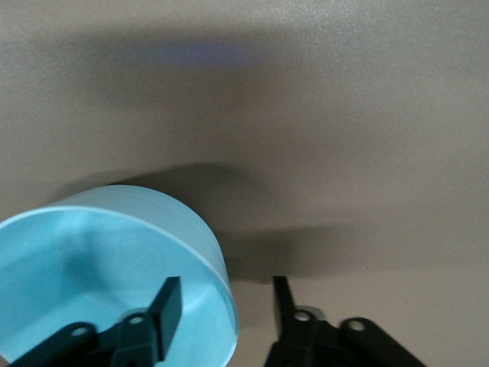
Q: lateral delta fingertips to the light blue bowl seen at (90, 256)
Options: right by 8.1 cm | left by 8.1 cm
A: left by 8.1 cm
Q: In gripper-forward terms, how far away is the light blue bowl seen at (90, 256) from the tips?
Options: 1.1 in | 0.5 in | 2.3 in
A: 0.5 in
